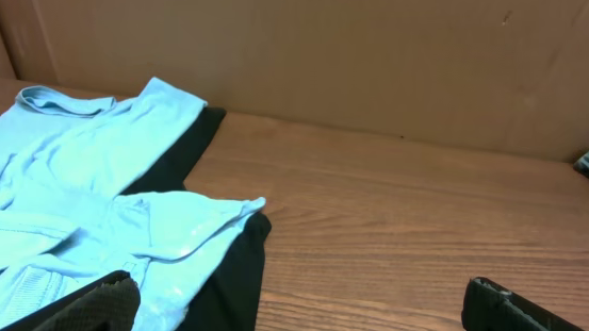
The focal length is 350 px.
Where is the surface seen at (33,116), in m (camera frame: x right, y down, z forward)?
(-0.367, -0.069, 0.490)

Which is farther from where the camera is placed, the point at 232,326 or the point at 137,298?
the point at 232,326

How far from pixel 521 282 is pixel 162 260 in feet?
1.136

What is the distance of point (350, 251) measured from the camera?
1.153 ft

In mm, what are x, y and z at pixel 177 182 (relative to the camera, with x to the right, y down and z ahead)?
(-133, 19, 397)

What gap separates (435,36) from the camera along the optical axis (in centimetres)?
51.4

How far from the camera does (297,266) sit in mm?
325

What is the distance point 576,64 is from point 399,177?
1.101 ft

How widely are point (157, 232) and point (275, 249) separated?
110 mm

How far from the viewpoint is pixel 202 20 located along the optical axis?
0.532m

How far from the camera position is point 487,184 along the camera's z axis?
51.2 cm

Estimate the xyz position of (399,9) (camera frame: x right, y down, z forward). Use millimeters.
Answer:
(152, -226, 495)

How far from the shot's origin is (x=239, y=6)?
51.4 cm

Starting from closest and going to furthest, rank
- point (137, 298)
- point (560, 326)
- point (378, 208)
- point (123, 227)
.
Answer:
1. point (560, 326)
2. point (137, 298)
3. point (123, 227)
4. point (378, 208)

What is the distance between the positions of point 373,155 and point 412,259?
221 millimetres

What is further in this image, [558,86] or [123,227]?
[558,86]

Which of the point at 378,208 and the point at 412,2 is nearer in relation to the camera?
the point at 378,208

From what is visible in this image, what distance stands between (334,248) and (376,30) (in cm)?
34.1

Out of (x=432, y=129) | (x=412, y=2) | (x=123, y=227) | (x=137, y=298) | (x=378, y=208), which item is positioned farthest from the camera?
(x=432, y=129)

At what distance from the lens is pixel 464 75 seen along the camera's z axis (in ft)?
1.787

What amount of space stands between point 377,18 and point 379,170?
0.734ft

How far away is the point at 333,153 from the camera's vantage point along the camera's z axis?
1.746 feet

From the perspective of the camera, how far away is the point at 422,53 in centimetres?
53.0
